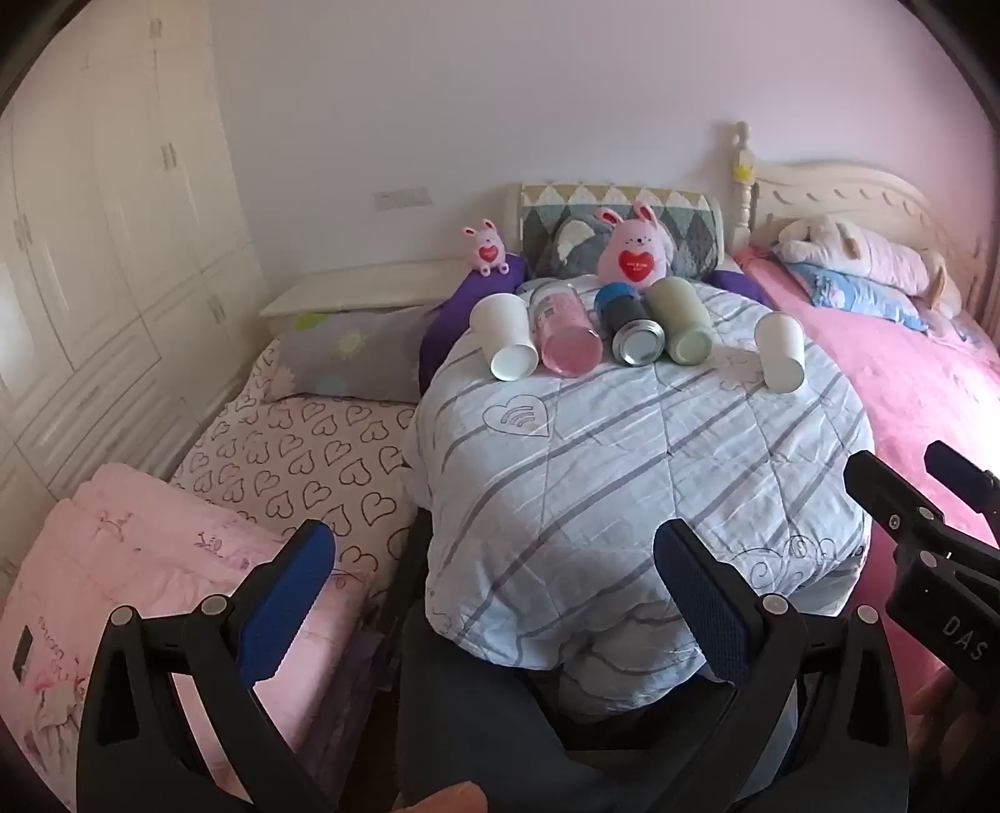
Operator: Pick the item nearer the photo's right edge: the pale green cup at 682,323 or the white paper cup at 504,344?
(1) the pale green cup
(2) the white paper cup
Robot: (1)
Operator: If this photo were flipped top-to-bottom, would the pale green cup at 682,323 be to the left or right of the white paper cup at 504,344?
(1) right
(2) left
Robot: (1)
